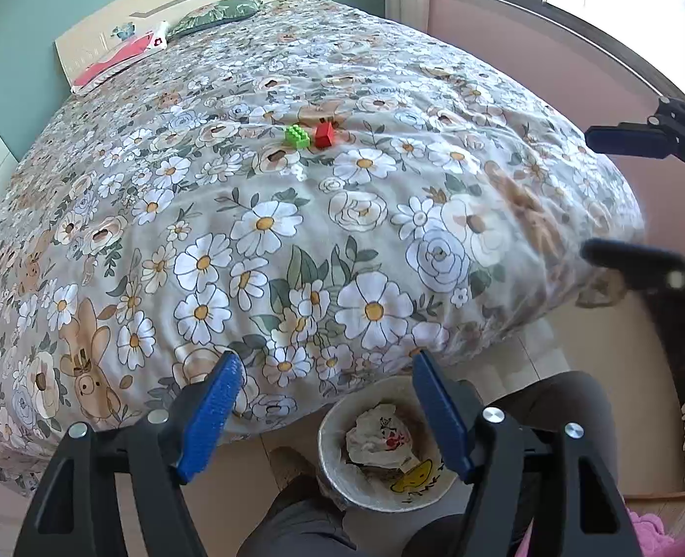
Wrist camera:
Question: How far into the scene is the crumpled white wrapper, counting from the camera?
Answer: Roughly 58.2cm.

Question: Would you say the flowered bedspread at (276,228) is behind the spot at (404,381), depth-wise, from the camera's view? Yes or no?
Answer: No.

